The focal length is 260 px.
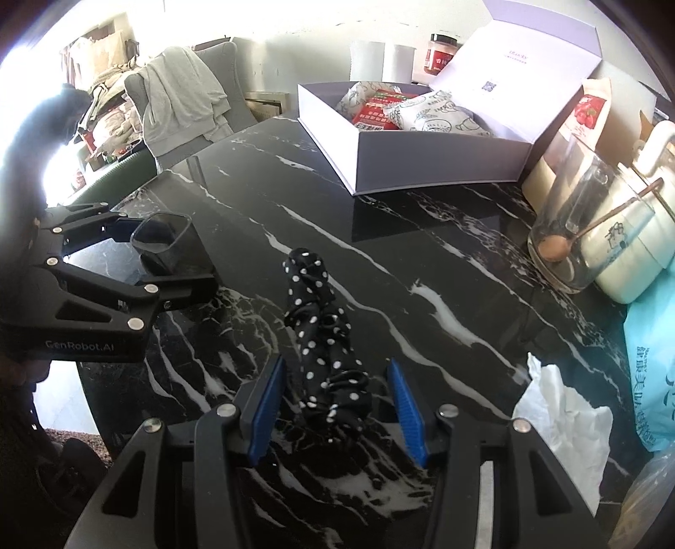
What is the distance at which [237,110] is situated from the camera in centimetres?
75.3

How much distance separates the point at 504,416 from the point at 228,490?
0.138 meters

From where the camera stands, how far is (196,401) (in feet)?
0.382

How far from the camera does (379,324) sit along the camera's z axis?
0.144 metres

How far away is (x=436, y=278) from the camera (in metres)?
0.162

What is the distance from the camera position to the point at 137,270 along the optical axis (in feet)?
0.546

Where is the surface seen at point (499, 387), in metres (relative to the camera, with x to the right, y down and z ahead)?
(0.093, 0.054, 0.120)

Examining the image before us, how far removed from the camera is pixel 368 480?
0.320 ft

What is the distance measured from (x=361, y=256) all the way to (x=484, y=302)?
0.292 feet

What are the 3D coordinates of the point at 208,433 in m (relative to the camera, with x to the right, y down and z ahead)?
(-0.037, 0.041, 0.061)

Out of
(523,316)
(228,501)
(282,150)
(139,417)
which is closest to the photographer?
(228,501)

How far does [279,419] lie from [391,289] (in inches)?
3.89

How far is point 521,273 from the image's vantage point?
0.166 m

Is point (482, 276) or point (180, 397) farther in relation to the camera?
point (482, 276)

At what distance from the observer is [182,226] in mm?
134

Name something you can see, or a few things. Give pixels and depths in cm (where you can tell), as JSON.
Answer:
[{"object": "clear glass jar", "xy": [578, 237]}, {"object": "black polka-dot scrunchie", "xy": [325, 338], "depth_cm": 11.5}]

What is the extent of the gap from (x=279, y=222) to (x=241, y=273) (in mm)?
53

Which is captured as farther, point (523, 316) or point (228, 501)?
point (523, 316)
